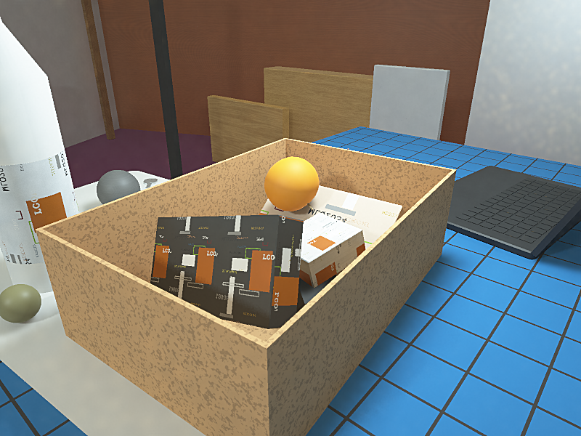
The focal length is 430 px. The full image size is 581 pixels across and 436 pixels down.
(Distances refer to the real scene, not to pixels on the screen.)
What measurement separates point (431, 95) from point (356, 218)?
5.327 feet

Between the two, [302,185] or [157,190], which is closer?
[157,190]

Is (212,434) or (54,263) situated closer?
(212,434)

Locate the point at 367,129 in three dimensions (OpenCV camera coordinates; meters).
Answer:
(0.216, -0.249, 1.200)

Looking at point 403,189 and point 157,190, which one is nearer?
point 157,190

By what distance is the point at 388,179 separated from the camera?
577 mm

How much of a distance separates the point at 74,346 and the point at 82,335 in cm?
2.3

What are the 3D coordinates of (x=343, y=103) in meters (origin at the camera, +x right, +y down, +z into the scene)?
(0.305, -0.653, 2.428)

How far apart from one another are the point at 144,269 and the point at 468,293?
0.376 meters

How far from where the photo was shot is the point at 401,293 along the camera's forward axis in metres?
0.457

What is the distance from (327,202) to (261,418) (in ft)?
1.070

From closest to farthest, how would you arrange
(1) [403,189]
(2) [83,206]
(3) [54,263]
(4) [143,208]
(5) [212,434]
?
(5) [212,434]
(3) [54,263]
(4) [143,208]
(1) [403,189]
(2) [83,206]

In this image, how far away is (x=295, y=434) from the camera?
1.018ft

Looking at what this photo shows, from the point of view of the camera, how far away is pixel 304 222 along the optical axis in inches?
18.96

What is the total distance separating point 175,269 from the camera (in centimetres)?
42.4

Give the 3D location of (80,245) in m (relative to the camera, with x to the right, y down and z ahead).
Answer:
(-0.204, 0.026, 0.413)

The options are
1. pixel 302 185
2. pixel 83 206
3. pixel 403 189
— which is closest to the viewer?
pixel 302 185

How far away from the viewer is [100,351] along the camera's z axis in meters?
0.391

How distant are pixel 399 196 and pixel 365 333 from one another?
24.5 centimetres

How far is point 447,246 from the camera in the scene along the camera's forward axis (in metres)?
0.595

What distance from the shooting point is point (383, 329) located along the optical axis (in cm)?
43.1

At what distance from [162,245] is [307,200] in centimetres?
18.5

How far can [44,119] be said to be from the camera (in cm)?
44.0
